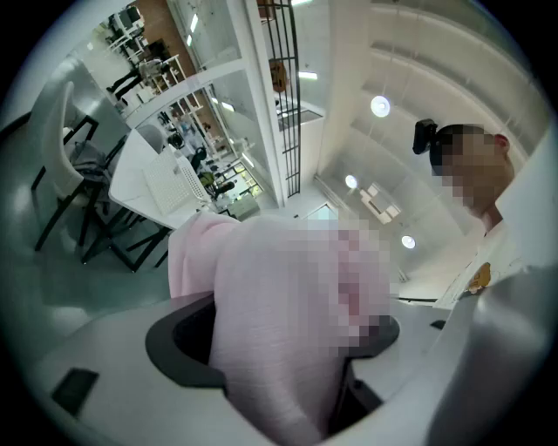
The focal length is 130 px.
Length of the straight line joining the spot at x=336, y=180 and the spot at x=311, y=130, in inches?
117.8 inches

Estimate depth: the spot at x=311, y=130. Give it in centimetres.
408.3 centimetres

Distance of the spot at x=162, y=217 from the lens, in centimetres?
54.9 centimetres

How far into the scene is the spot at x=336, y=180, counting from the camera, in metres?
6.217 metres

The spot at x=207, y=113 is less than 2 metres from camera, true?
No

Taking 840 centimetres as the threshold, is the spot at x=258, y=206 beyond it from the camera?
No

